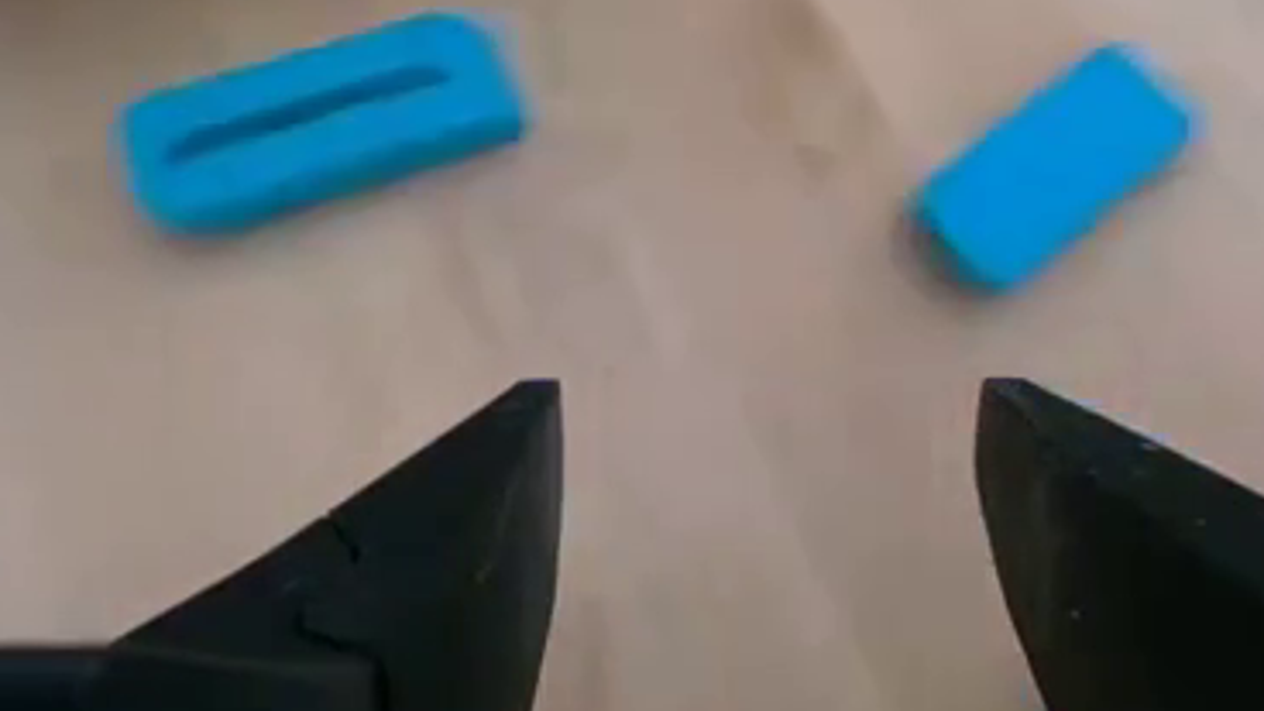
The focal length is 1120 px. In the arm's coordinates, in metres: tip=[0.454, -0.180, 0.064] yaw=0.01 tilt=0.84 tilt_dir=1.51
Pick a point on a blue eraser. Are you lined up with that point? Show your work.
Blue eraser: pixel (269, 139)
Spot straight below the gripper: (702, 552)
Error right in the picture ≈ -0.066 m
Error up in the picture ≈ 0.056 m
Picture right, in the arm's axes = (cos(yaw), sin(yaw)) = (cos(0.01), sin(0.01)) = (1.000, 0.010)
Picture up, in the arm's axes = (-sin(yaw), cos(yaw)) = (-0.010, 1.000)
Move = error right × picture right + error up × picture up = -0.066 × (1.000, 0.010) + 0.056 × (-0.010, 1.000) = (-0.067, 0.055) m
Target = tip + move = (0.454, -0.180) + (-0.067, 0.055) = (0.387, -0.125) m
Distance to move = √((-0.067)² + 0.055²) = 0.087 m
Lined up (within 0.02 m)? 0.087 ≥ 0.02, so no
